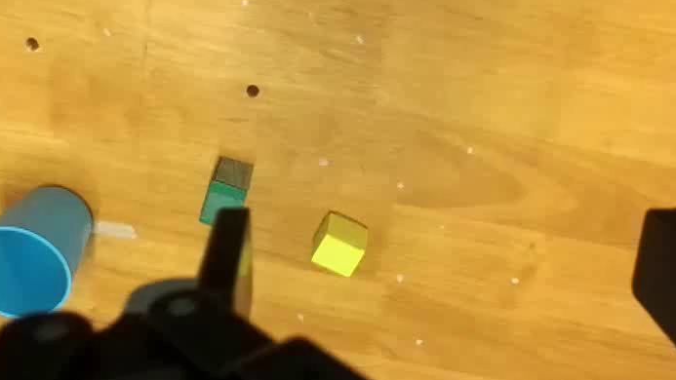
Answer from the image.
(1) What's the depth of pixel (x=469, y=320) in this frame, in meters?
Solution: 0.612
(2) Quick one: depth of pixel (x=596, y=320), in meters?
Solution: 0.608
(3) Not the pixel distance, the real one: how far is pixel (x=156, y=195) from pixel (x=469, y=320), in meters?
Solution: 0.280
(4) Work out how far pixel (x=377, y=276) is from the camera's viewpoint. Give it in meters.
Solution: 0.593
